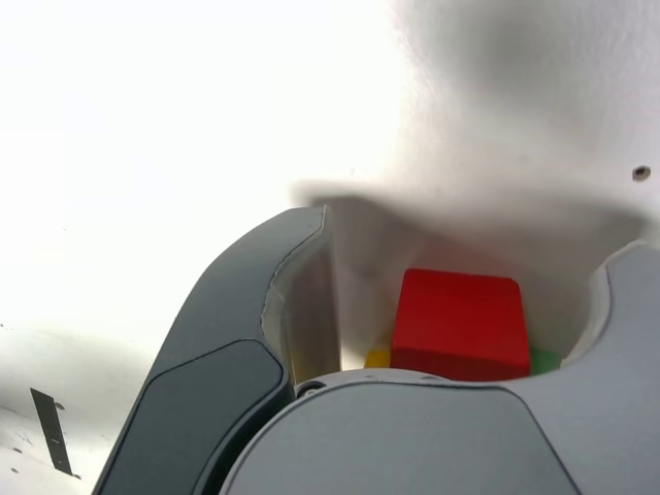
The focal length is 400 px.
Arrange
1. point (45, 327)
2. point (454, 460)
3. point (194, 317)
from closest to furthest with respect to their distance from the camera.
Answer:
1. point (454, 460)
2. point (194, 317)
3. point (45, 327)

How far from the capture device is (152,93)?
0.460 ft

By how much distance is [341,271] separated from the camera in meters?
0.16

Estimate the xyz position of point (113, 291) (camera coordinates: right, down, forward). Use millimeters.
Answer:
(-112, 23, 210)

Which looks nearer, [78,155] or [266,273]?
[266,273]

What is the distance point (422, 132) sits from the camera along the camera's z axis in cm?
12.3

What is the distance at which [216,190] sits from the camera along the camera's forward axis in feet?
0.51

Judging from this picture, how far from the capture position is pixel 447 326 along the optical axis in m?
0.13

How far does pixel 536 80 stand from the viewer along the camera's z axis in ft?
0.35

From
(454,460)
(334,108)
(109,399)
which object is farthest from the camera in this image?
(109,399)

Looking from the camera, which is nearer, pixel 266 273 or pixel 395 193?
pixel 266 273

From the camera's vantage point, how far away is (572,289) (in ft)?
0.46

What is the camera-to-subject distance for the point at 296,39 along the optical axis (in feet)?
0.39

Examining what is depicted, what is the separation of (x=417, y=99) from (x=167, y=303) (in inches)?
6.09

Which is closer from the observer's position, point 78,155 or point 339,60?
point 339,60

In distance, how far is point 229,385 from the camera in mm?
68

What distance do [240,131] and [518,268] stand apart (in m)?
0.11

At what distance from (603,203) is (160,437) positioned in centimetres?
13.1

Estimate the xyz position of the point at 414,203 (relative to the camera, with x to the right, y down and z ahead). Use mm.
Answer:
(30, -15, 137)

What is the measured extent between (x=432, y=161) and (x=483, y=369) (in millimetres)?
65

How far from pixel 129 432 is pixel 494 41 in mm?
120

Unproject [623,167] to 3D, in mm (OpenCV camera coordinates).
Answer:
(85, -23, 114)
